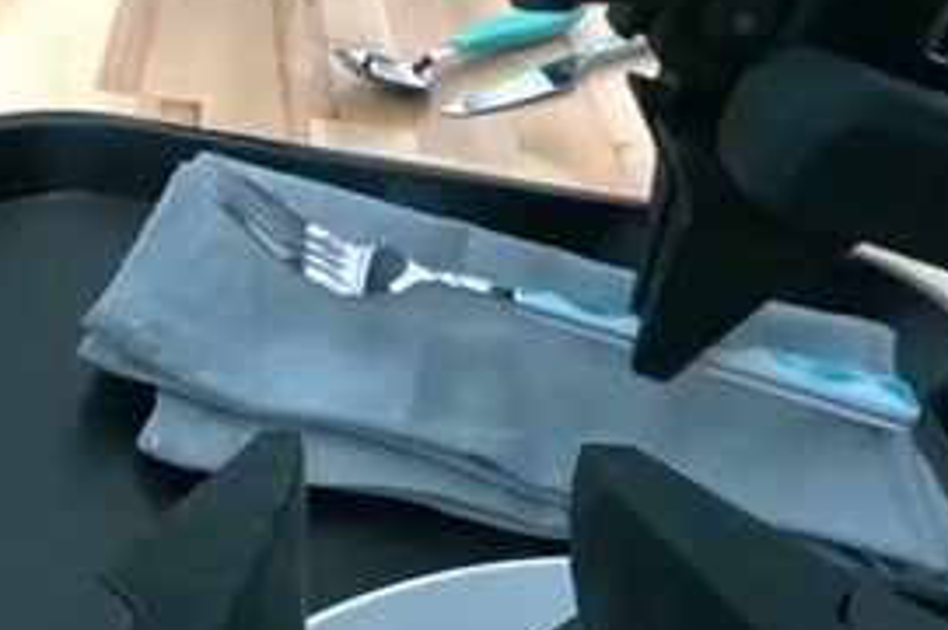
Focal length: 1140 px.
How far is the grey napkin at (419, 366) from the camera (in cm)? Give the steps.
Physical size: about 23.9 cm
Endpoints: (111, 289), (946, 498)
Size in pixels = sqrt((946 - 111)^2 + (498 - 289)^2) = 861 px
Depth = focal length * physical size / size in pixels = 1140 * 23.9 / 861 = 31.6 cm
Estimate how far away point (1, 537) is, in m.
0.264
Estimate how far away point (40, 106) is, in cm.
43.4
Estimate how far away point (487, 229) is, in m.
0.401
